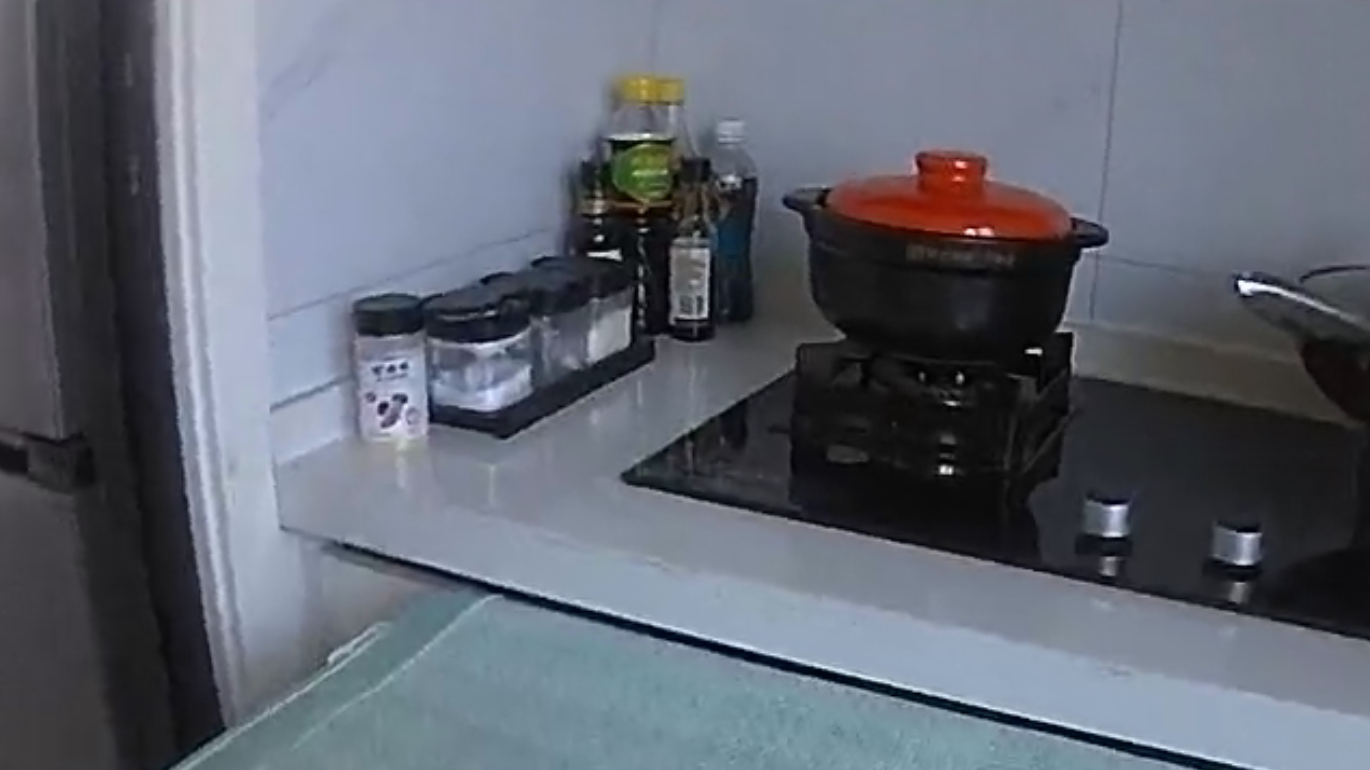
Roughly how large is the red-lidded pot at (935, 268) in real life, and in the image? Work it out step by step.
True size ≈ 21.4 cm
Edges: (813, 299), (1082, 220)
Size in the image = sqrt((1082 - 813)^2 + (299 - 220)^2) = 280 px
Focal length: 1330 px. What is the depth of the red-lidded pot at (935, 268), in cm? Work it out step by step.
Distance from the camera = focal length * true size / size in the image = 1330 * 21.4 / 280 = 101.6 cm
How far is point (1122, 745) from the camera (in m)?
0.735
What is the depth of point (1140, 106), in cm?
115.6
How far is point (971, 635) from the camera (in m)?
0.750
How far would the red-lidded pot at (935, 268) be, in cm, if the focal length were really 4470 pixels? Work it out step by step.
Distance from the camera = focal length * true size / size in the image = 4470 * 21.4 / 280 = 341.6 cm
